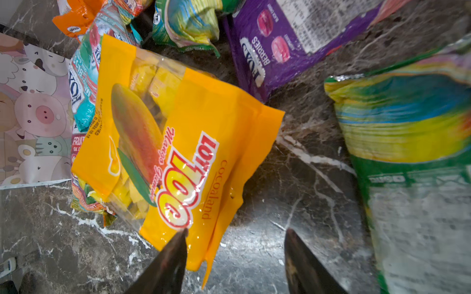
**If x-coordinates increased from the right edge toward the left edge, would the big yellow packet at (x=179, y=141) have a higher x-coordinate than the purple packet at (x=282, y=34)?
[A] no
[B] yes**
[B]

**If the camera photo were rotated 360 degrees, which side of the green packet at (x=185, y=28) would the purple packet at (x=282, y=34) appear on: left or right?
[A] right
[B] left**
[A]

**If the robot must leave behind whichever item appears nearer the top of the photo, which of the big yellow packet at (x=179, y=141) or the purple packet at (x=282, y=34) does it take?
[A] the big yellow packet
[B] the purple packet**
[A]

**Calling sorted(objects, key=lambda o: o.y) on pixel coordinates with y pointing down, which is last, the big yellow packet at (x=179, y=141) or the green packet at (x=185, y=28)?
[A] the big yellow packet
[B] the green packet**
[A]

